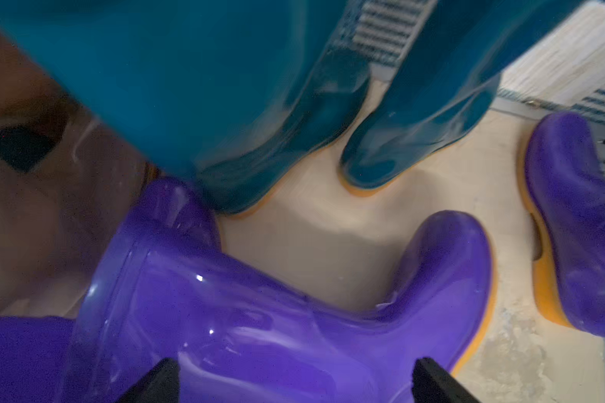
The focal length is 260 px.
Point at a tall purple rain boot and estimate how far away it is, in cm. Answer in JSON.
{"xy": [602, 265], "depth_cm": 23.8}
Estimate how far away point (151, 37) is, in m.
0.065
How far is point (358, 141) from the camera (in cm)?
22.5
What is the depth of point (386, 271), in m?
0.296
